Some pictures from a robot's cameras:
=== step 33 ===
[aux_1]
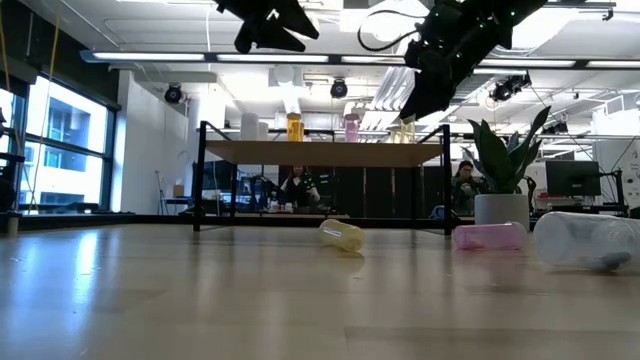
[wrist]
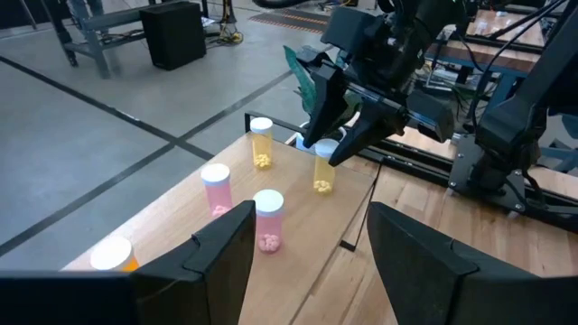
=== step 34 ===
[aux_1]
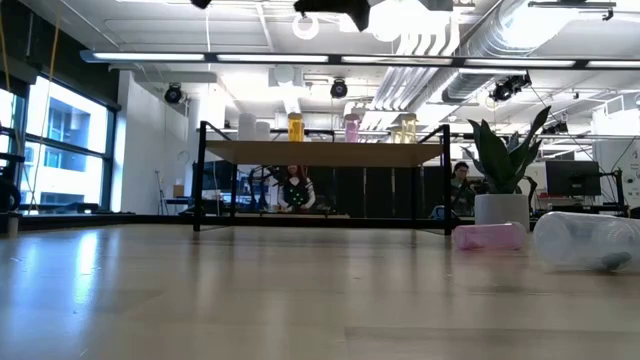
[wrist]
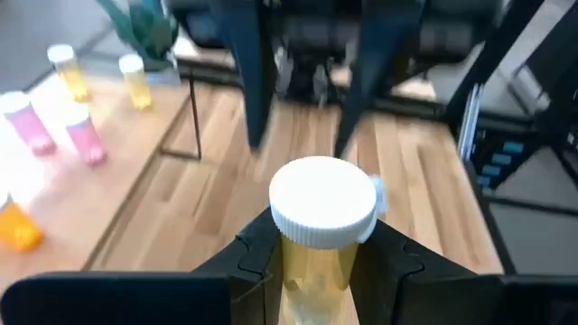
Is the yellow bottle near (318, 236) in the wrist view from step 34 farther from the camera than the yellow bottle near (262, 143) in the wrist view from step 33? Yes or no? no
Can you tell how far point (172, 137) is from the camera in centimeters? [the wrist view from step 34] 57
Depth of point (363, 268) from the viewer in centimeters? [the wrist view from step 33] 43
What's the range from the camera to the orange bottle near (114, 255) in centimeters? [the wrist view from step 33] 20
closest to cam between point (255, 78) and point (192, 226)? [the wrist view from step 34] point (255, 78)
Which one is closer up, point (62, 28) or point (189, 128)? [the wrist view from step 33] point (189, 128)
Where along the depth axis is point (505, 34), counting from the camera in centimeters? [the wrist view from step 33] 135
